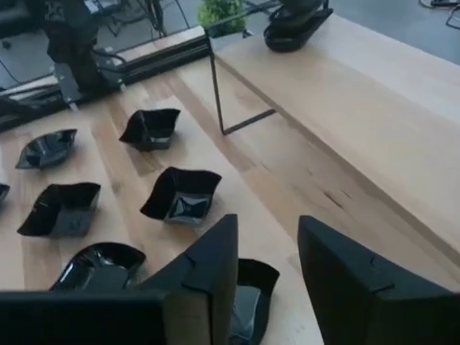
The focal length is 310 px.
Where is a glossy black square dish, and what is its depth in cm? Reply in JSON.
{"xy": [60, 216], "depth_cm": 42.4}
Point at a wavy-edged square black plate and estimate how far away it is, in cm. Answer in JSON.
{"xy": [45, 152], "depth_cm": 51.0}
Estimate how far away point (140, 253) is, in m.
0.37
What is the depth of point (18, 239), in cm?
42.5
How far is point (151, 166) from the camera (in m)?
0.50
